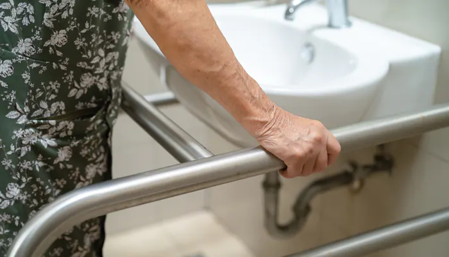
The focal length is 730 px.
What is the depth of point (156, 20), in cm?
102.2
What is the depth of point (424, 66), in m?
1.358
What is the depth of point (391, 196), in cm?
157.9
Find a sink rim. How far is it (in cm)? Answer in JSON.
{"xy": [340, 83], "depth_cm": 122.7}
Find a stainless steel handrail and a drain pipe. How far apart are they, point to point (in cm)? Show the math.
Stainless steel handrail: at (161, 126), depth ≈ 121.9 cm
Drain pipe: at (313, 191), depth ≈ 168.6 cm
Gap across the image ≈ 34.2 cm
Depth gap = 168.6 - 121.9 = 46.7 cm
Straight-line distance = √(gap across the image² + depth gap²) = √(34.2² + 46.7²) = 57.9 cm
